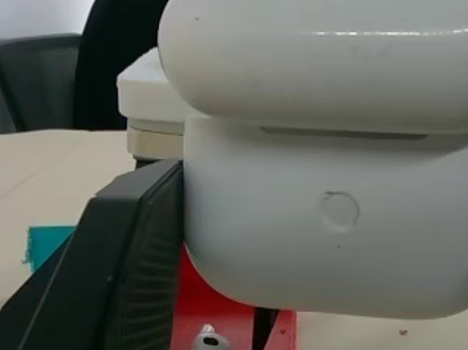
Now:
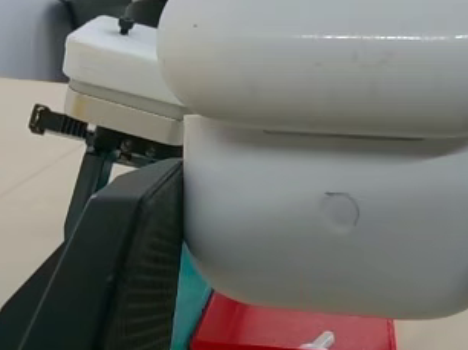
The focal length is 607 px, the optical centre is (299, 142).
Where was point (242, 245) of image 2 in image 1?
moved
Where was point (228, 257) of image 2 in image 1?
on the gripper
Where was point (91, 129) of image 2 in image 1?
moved
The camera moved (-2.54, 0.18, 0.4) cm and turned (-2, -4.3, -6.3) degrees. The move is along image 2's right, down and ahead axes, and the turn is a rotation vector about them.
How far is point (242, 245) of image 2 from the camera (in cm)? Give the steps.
In image 1: it moved, so can't triangulate
Estimated depth ≈ 9.1 cm
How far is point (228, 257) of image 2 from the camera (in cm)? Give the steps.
In image 1: it moves with the camera, so can't triangulate
Estimated depth ≈ 9.2 cm
